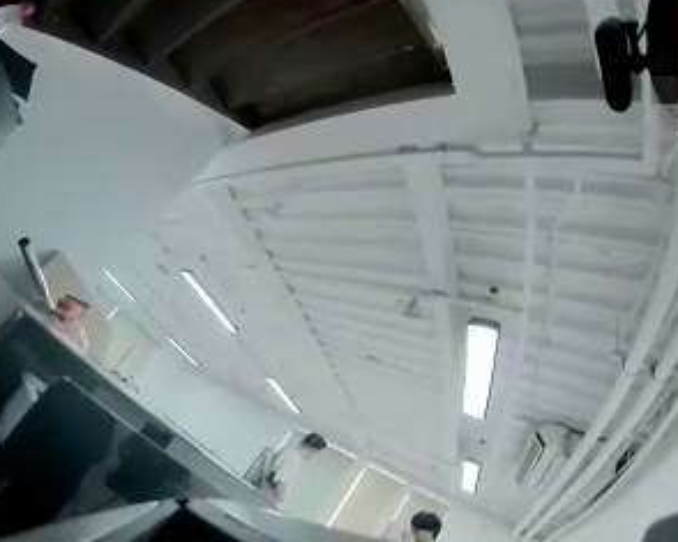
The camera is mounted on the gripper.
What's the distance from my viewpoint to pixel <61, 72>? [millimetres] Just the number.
1190
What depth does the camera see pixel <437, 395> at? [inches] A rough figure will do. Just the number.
153
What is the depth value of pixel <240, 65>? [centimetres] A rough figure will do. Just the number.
172
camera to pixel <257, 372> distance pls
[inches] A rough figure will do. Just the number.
222
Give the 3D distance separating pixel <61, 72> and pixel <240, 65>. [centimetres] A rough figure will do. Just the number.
90
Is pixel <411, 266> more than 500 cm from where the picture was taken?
Nope
